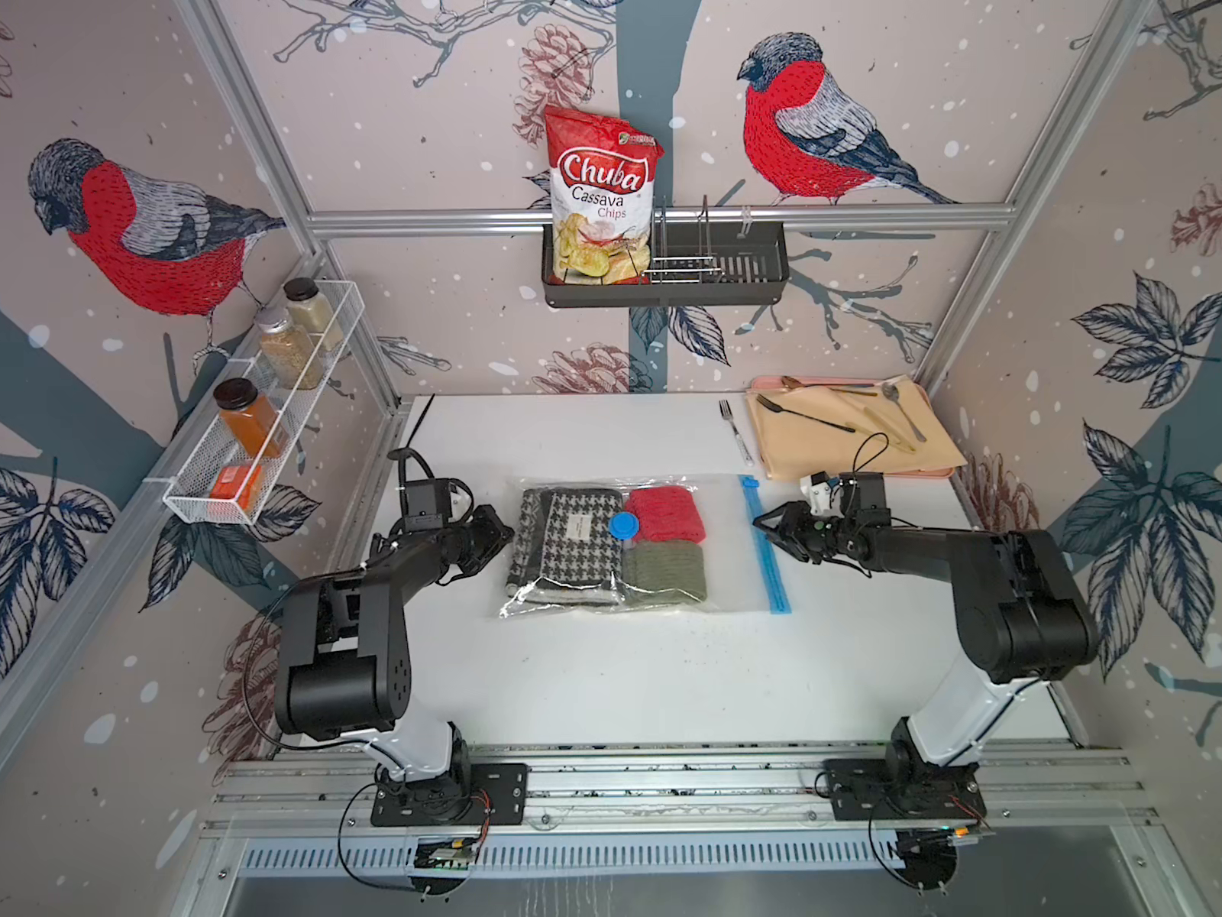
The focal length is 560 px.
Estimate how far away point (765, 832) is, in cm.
72.3
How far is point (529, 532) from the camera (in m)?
0.97
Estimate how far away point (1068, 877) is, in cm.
69.7
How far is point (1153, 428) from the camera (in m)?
0.72
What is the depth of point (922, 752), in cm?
63.6
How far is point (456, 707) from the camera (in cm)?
84.4
